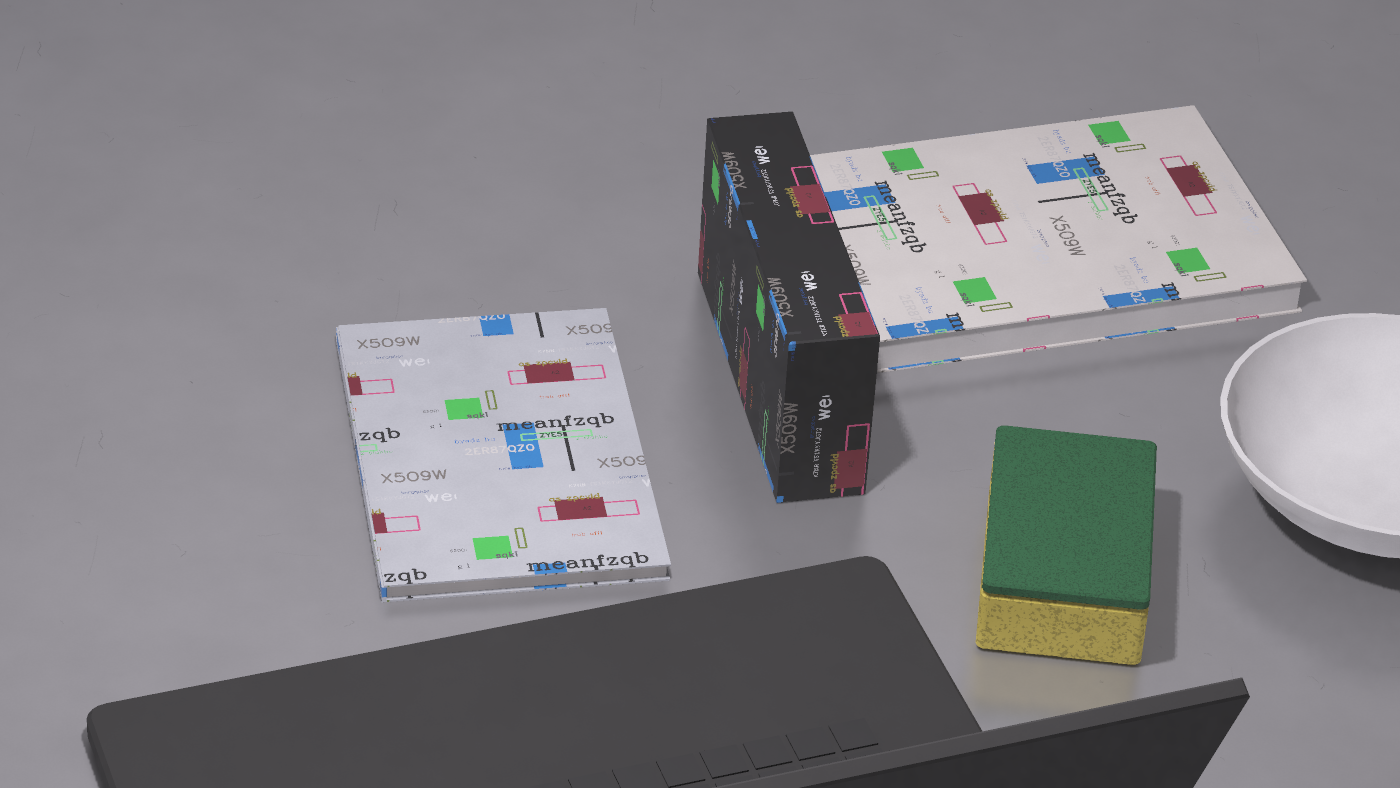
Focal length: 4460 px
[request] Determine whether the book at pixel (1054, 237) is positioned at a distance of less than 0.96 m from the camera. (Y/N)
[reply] N
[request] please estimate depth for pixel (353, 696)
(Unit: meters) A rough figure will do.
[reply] Approx. 1.9 m
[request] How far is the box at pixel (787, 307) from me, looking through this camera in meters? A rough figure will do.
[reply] Approx. 2.0 m
